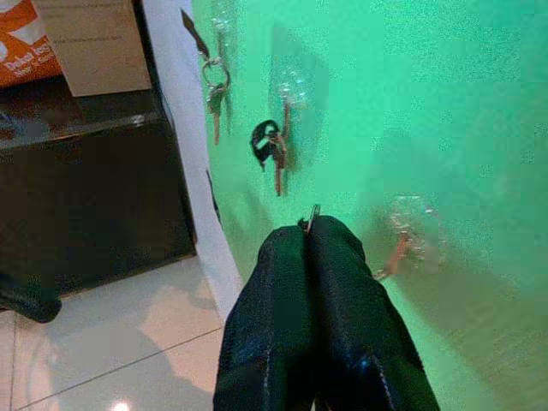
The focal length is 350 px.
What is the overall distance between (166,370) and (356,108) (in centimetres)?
92.9

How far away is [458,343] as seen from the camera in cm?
10.8

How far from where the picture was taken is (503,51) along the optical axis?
0.073 metres

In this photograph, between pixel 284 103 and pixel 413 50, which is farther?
pixel 284 103

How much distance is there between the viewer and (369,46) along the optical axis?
0.109 meters

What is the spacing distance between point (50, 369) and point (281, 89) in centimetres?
103.5

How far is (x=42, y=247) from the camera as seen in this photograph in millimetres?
845

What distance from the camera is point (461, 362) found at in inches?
4.28

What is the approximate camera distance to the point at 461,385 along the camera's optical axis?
0.363 feet

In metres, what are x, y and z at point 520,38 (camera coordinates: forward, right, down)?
(0.069, 0.050, -0.034)

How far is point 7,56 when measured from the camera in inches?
29.13

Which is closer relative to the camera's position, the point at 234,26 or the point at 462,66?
the point at 462,66

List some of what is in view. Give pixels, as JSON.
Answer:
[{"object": "small key ring", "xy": [312, 213]}]

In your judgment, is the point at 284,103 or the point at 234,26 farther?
the point at 234,26

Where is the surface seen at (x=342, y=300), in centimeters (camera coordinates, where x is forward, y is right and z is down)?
(6.4, 1.3, 1.8)

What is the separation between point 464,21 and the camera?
0.258ft

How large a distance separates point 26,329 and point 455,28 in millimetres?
1189

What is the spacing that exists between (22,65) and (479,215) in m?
0.959
